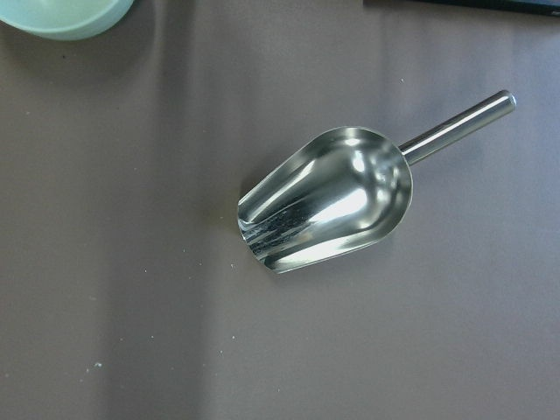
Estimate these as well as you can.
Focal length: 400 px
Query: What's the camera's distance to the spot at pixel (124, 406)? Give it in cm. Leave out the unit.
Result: 35.0
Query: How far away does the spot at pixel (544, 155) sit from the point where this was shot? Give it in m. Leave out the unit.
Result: 0.364
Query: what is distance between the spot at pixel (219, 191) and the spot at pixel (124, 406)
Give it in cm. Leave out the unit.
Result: 20.4
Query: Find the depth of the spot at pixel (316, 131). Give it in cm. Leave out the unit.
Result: 36.0
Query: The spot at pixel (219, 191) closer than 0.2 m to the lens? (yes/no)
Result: no
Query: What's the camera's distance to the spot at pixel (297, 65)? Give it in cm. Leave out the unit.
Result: 35.9
